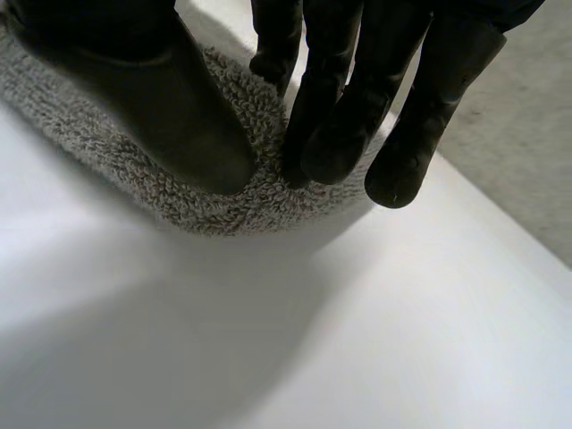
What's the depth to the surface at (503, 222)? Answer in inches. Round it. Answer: I'd say 19 in.
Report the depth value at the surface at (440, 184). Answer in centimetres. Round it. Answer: About 44 cm.
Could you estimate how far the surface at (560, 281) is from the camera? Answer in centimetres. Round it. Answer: Around 42 cm.
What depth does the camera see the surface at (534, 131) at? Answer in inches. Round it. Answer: 19 in, roughly.
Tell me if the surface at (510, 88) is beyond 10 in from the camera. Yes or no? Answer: yes
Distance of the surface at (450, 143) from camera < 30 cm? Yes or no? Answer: no
